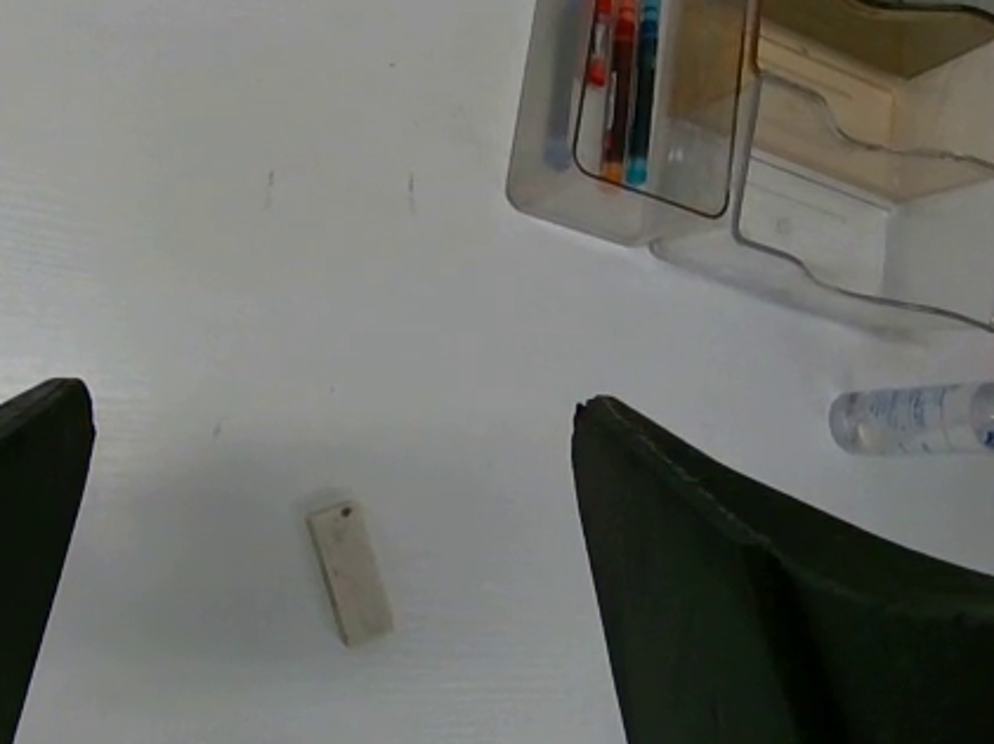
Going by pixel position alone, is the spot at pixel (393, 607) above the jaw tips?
no

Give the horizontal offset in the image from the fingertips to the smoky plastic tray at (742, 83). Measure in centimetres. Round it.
17 to the right

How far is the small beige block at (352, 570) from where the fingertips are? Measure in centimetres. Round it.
24

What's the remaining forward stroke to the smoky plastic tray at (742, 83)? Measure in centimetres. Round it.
25

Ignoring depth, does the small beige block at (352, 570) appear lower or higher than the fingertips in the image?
lower

